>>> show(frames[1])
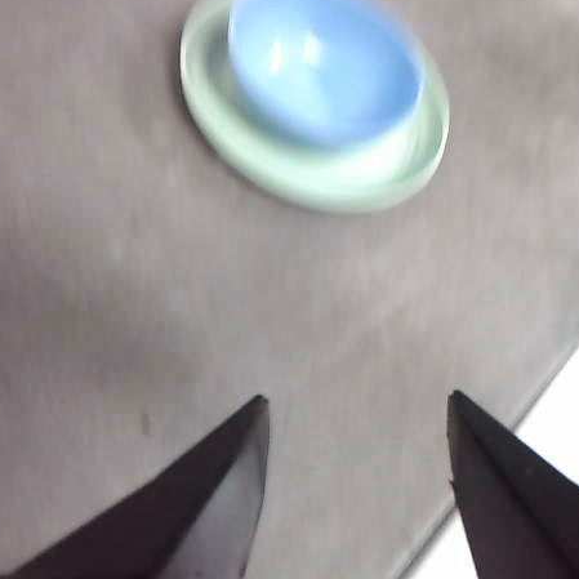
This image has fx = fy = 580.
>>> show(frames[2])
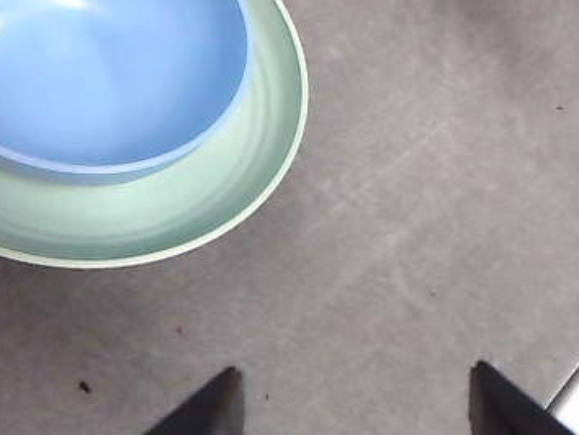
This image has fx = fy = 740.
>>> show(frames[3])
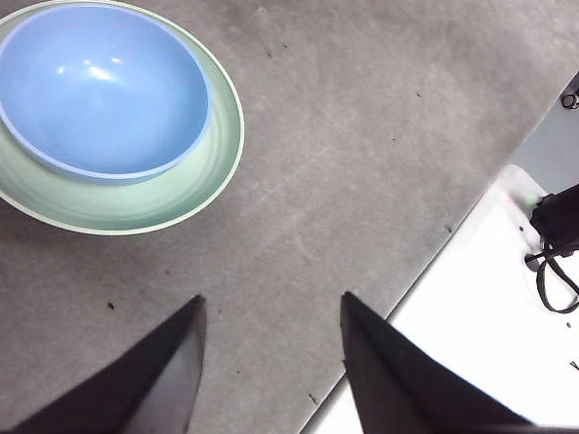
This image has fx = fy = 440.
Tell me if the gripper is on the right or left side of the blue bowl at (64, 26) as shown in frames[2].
right

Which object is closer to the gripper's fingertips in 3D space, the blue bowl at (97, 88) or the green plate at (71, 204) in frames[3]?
green plate

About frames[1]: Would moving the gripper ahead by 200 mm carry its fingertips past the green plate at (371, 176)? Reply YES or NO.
NO

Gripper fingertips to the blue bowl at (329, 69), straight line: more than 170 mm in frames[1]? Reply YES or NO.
YES

